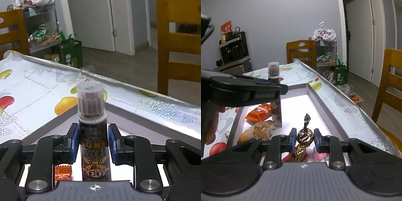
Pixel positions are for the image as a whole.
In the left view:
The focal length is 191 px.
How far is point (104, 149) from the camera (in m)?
0.130
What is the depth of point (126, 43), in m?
2.467
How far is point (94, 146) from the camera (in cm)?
13.0
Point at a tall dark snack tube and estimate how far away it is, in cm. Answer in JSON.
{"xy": [94, 153], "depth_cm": 12.9}
